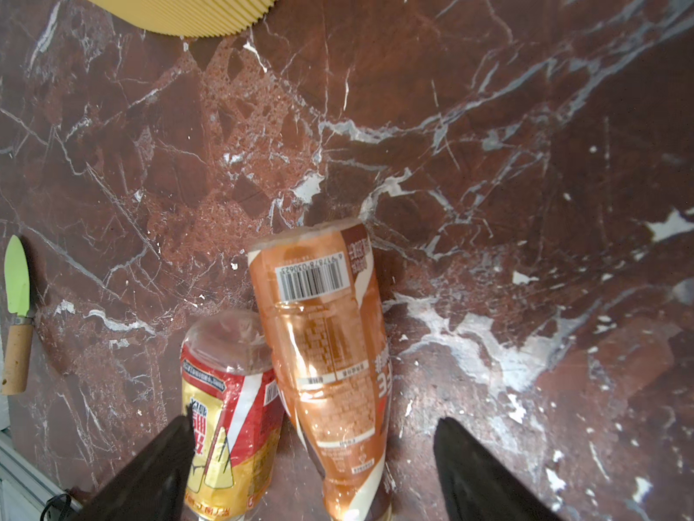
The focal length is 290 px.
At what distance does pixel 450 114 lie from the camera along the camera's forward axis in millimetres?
150

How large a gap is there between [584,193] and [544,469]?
117 millimetres

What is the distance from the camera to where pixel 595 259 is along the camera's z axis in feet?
0.445

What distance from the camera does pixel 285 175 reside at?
0.608 ft

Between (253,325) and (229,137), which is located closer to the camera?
(253,325)

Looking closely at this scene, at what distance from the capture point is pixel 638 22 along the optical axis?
127mm

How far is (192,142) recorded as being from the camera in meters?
0.213

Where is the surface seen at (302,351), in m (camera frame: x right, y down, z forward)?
(-0.019, 0.035, 0.118)

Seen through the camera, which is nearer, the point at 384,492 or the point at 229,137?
the point at 384,492

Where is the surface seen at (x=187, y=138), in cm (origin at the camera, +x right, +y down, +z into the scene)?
(-12.5, -8.8, 21.4)

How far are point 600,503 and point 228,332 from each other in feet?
0.605

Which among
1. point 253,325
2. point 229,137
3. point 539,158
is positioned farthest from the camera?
point 229,137

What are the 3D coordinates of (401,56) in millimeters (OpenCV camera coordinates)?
(27, -98, 156)

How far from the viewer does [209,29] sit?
0.187 metres

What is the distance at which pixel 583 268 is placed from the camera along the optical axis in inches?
5.40

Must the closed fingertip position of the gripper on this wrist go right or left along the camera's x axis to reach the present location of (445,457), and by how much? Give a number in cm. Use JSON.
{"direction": "right", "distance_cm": 4.2}

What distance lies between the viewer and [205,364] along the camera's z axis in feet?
0.465

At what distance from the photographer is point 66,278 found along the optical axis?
0.298 metres

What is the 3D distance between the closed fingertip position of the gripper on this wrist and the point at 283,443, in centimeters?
13.2

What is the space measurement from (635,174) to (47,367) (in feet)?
1.854

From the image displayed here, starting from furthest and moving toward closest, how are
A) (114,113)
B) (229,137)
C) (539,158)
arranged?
(114,113) → (229,137) → (539,158)

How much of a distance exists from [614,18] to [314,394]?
182 mm

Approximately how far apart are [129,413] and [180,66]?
11.95 inches

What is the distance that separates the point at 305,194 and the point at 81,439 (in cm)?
39.8

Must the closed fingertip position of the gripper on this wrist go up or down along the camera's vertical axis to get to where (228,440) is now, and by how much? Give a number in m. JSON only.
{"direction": "down", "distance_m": 0.036}

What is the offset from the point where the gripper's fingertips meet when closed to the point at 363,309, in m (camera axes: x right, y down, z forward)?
(0.019, -0.032, 0.032)

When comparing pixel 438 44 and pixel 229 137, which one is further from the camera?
pixel 229 137
